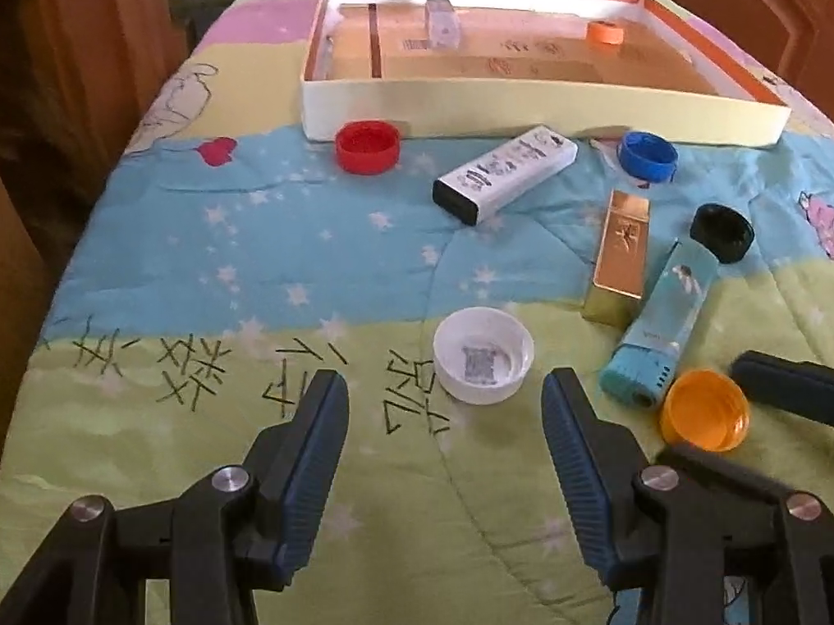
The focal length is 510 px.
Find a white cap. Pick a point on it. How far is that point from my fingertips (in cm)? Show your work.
Where the fingertips would meet: at (448, 382), depth ≈ 13.1 cm
White cap: at (483, 345), depth ≈ 15.8 cm
Forward = object depth - fingertip depth = 15.8 - 13.1 = 2.7 cm
Right of the fingertips ≈ 1.1 cm
Down from the fingertips ≈ -0.5 cm
Total distance = √(forward² + right² + down²) = √(2.7² + 1.1² + (-0.5)²) = 3.0 cm
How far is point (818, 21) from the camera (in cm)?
54.7
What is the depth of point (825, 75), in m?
0.561
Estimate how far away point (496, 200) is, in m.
0.207
